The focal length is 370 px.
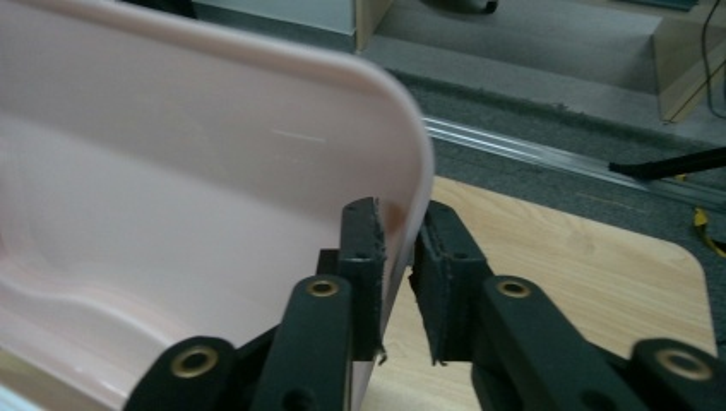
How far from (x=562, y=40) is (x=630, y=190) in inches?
31.19

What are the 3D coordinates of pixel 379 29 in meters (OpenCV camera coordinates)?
(0.074, -0.766, 1.623)

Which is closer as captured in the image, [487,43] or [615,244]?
[615,244]

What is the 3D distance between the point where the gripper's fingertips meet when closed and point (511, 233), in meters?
0.274

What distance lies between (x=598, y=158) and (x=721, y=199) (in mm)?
345

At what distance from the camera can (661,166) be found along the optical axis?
3.549 feet

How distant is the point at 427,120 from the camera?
1.298 metres

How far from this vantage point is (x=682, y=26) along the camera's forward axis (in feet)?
4.501

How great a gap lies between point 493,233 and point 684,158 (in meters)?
1.059

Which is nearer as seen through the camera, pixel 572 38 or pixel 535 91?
pixel 535 91

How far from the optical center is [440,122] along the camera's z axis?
1.292 metres

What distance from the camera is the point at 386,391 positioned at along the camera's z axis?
27.6 cm

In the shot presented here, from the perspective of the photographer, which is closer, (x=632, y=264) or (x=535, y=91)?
(x=632, y=264)

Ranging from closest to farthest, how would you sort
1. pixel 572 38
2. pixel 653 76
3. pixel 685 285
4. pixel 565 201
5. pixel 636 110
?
1. pixel 685 285
2. pixel 565 201
3. pixel 636 110
4. pixel 653 76
5. pixel 572 38

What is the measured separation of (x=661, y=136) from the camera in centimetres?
125.1

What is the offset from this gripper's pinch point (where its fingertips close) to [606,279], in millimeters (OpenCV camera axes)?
(206, 59, 213)

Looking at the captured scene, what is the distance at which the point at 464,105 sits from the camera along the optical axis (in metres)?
1.342

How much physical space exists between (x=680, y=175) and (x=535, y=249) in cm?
115.2

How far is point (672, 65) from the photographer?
1.352 m

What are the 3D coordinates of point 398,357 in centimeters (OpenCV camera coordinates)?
(2.8, 11.8, 28.9)

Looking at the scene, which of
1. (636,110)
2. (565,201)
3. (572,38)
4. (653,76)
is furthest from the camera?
(572,38)

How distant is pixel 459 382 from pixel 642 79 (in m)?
1.645

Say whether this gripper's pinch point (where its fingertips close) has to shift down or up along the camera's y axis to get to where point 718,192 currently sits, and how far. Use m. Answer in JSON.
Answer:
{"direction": "up", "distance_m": 0.044}

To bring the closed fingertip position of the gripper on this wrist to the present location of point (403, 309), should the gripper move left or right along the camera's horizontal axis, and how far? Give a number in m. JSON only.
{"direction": "right", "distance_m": 0.025}

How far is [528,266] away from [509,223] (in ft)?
0.150

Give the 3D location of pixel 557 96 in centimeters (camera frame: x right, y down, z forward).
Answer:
(71.9, -39.9, 136.5)

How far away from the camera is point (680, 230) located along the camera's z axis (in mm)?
1045
